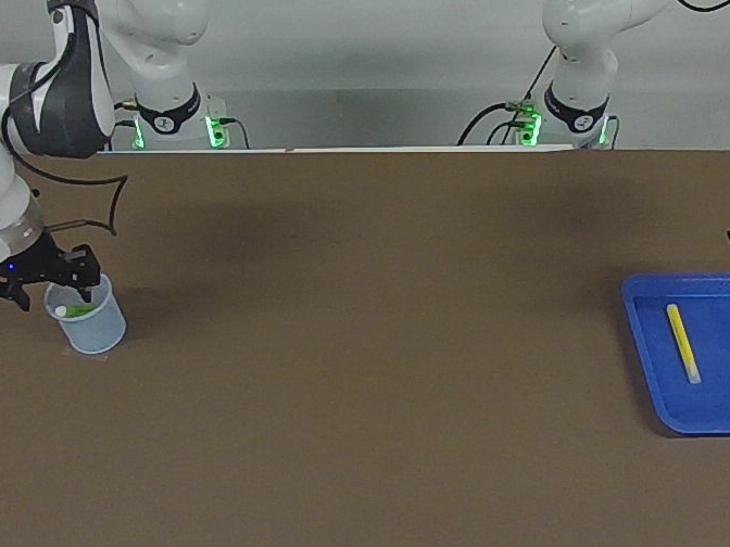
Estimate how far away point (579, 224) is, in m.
1.148
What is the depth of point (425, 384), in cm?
96.9
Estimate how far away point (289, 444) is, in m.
0.918
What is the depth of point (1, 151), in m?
0.662
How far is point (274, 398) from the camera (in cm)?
95.3
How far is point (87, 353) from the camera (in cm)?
98.6
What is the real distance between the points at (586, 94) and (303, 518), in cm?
91.7
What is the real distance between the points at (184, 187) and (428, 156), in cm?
44.7
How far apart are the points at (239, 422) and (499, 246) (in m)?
0.509
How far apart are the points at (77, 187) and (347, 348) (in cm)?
58.1
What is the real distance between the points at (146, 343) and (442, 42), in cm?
119.5
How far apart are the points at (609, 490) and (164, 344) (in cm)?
66.5
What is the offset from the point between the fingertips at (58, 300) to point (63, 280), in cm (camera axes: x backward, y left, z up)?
6.5, -3.8, 2.7
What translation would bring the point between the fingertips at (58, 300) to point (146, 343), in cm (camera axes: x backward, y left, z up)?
-9.3, -8.7, -6.8
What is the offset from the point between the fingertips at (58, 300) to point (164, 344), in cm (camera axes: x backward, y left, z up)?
-9.3, -11.5, -7.0
